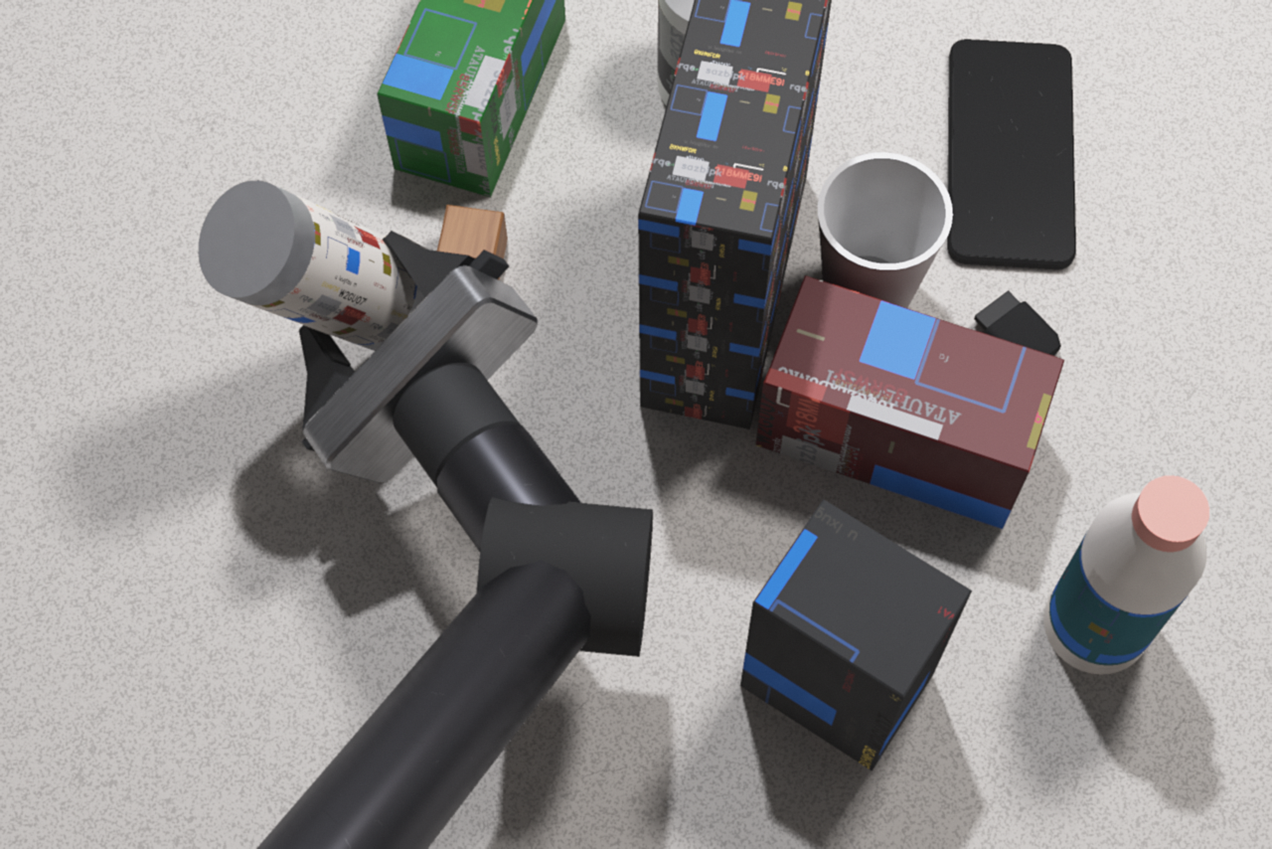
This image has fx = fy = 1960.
If I'm looking through this camera, how far away is the phone located at (1011, 154)? Answer: 107.3 cm.
Looking at this photo, what's the depth of the box located at (906, 402)? Answer: 93.8 cm.
Work out how far point (1188, 503) is from the camera's viewpoint. Answer: 83.1 cm.
Need depth of point (1093, 320) from the camera. Answer: 104.1 cm.
Which is the closer of the two, point (468, 207) or point (397, 345)? Answer: Point (397, 345).
i need the depth for point (462, 249) Answer: 102.5 cm.
Range to point (74, 451)? Answer: 101.4 cm.
